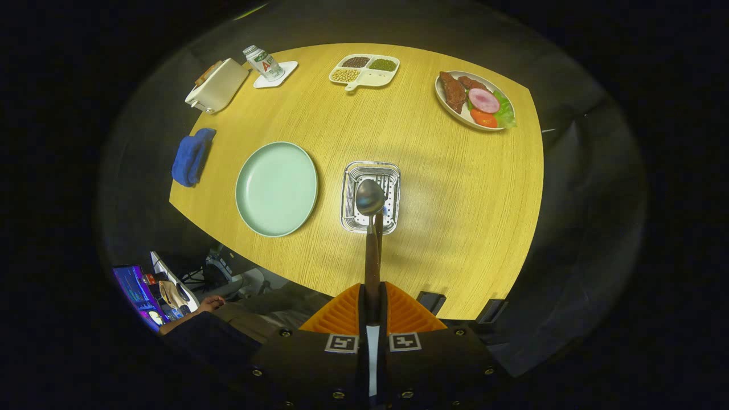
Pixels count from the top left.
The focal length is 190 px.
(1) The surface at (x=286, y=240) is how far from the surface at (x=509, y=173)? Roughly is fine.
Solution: ~0.48 m.
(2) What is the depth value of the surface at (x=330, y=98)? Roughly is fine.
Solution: ~0.34 m.
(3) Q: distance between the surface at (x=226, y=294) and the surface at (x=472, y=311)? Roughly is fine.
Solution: ~1.62 m.
